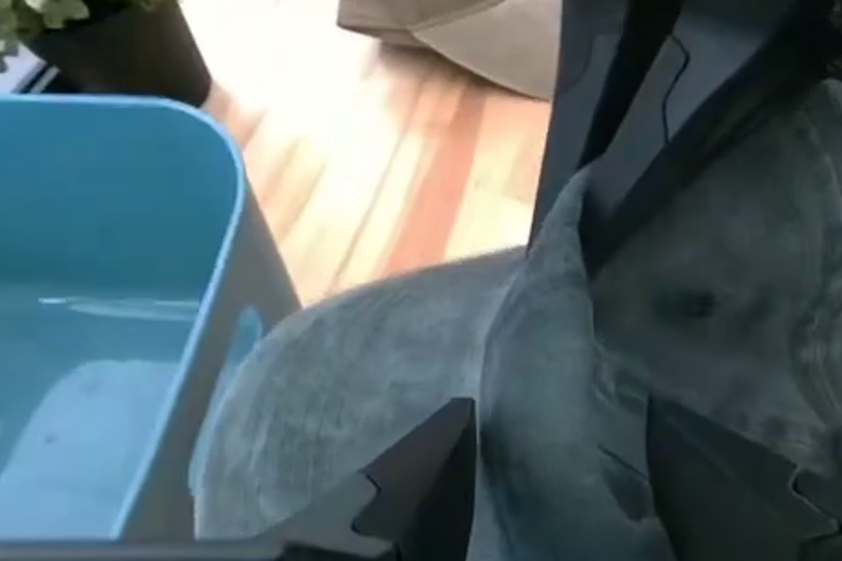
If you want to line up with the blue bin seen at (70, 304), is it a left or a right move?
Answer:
left
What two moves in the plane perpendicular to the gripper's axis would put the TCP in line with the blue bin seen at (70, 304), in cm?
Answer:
24.1 to the left, 3.8 down
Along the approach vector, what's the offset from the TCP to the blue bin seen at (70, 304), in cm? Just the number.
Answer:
19.4
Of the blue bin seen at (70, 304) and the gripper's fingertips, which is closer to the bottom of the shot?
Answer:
the gripper's fingertips
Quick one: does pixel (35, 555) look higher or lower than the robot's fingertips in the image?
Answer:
lower
